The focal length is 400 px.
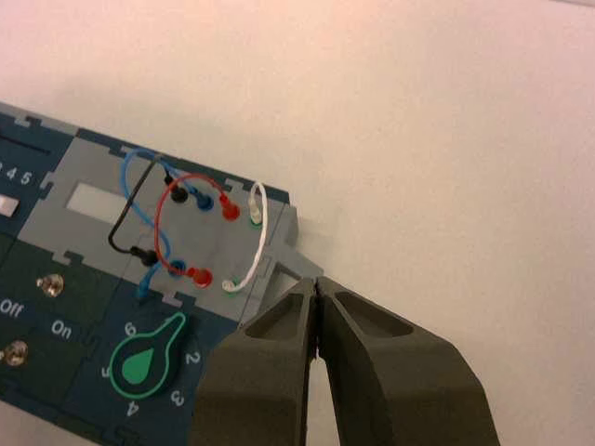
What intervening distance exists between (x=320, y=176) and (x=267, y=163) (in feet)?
0.190

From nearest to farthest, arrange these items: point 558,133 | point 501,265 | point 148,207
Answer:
point 148,207 < point 501,265 < point 558,133

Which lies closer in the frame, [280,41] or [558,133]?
[558,133]

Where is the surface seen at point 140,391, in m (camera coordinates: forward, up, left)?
(0.256, -0.111, 0.103)

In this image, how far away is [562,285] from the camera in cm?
37.3

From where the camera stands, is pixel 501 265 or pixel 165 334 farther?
pixel 501 265

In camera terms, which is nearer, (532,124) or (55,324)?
(55,324)

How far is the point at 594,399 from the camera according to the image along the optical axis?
1.122 feet

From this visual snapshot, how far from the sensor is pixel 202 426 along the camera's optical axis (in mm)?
69

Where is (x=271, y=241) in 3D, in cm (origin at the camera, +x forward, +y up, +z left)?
(30.7, -1.4, 2.0)

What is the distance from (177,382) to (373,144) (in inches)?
11.75

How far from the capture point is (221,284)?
0.297 m

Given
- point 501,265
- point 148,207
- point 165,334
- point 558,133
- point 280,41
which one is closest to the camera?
point 165,334

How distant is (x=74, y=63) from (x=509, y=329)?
55.8 cm

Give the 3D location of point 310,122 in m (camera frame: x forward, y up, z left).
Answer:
(0.436, 0.111, -0.014)

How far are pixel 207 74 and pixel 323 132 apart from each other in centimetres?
15.5

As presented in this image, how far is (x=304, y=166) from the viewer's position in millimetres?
420

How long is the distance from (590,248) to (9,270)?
0.516m

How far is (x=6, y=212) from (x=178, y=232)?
14.3 centimetres

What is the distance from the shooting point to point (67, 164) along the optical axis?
1.094ft

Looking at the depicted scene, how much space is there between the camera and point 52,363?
11.14 inches

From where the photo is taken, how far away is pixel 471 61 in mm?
456

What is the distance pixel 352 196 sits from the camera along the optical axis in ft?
1.339
